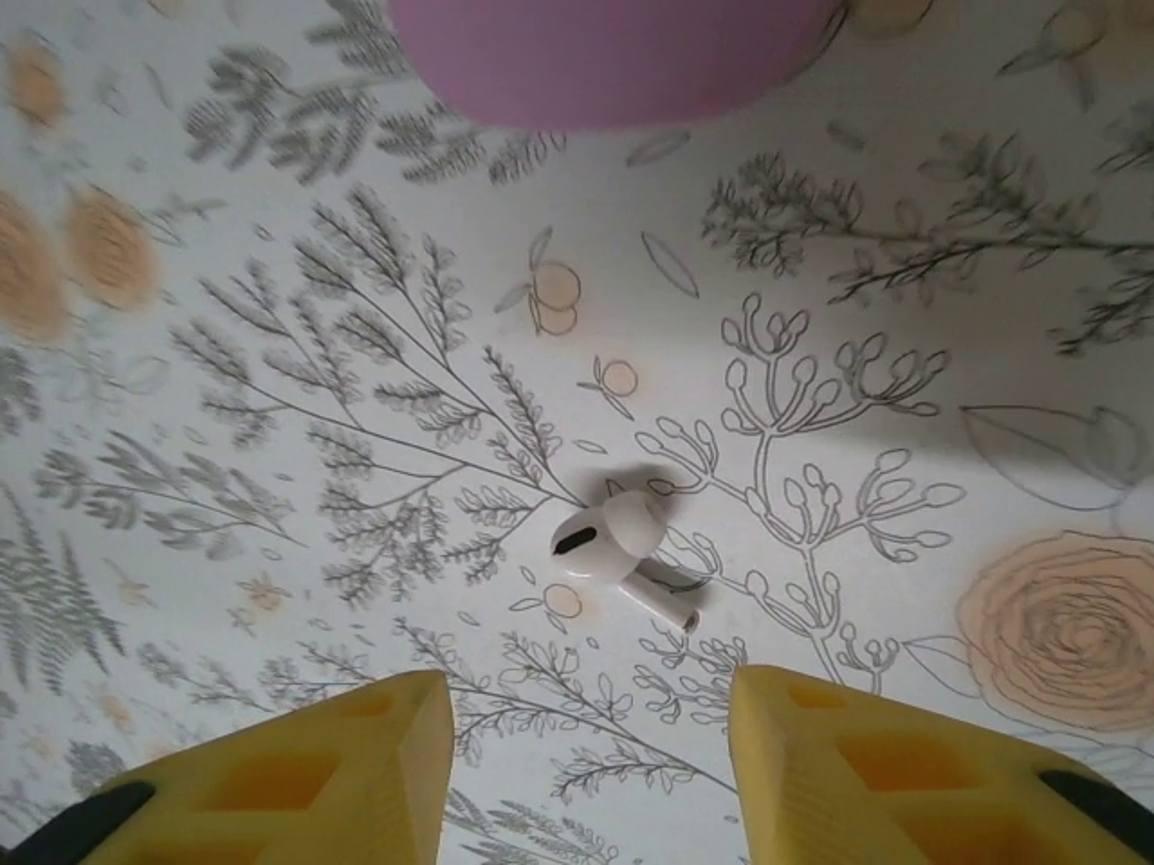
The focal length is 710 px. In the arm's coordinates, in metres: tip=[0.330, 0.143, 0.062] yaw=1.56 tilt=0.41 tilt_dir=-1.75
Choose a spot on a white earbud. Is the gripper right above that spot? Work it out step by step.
White earbud: at (603, 541)
Going straight down, the gripper lands at: (690, 528)
Gap right in the picture ~ -0.013 m
Gap up in the picture ~ 0.001 m
Picture right, in the arm's axes = (cos(yaw), sin(yaw)) = (cos(1.56), sin(1.56)) = (0.011, 1.000)
Picture up, in the arm's axes = (-sin(yaw), cos(yaw)) = (-1.000, 0.011)
Move = gap right * picture right + gap up * picture up = -0.013 * (0.011, 1.000) + 0.001 * (-1.000, 0.011) = (-0.001, -0.013) m
Target = tip + move = (0.330, 0.143) + (-0.001, -0.013) = (0.329, 0.130) m
Length of the move = sqrt((-0.001)**2 + (-0.013)**2) = 0.013 m
Lined up (within 0.02 m)? 0.013 < 0.02, so yes
